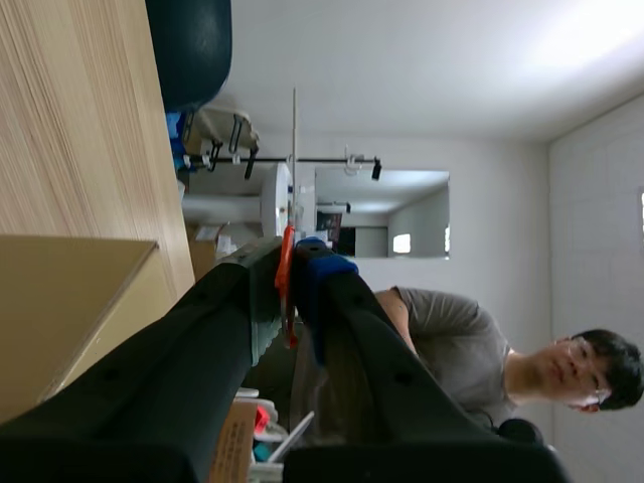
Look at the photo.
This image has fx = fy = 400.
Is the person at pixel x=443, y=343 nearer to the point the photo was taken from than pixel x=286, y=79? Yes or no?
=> yes
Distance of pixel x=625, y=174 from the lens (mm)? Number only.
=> 1917
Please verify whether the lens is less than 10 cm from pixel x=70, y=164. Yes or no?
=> no
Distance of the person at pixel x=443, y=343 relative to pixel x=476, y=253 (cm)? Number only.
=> 166.6
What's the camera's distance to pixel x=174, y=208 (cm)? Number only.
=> 50.8
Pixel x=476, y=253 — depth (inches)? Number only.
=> 98.4
